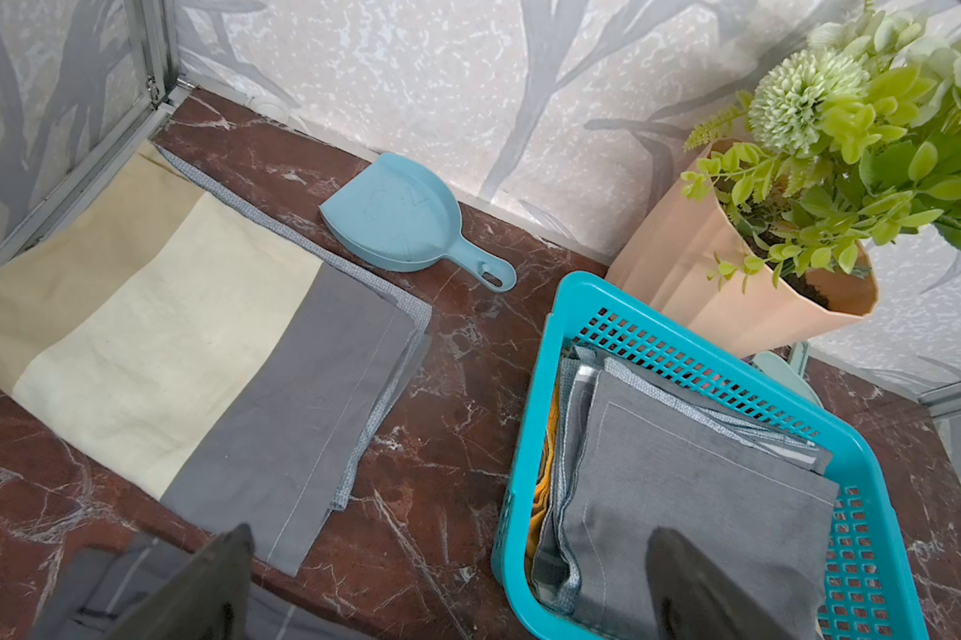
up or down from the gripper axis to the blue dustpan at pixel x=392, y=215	Down
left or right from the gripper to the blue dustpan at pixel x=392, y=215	Left
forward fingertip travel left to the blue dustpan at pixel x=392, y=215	16.1in
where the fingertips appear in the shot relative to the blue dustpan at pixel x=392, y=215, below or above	Below
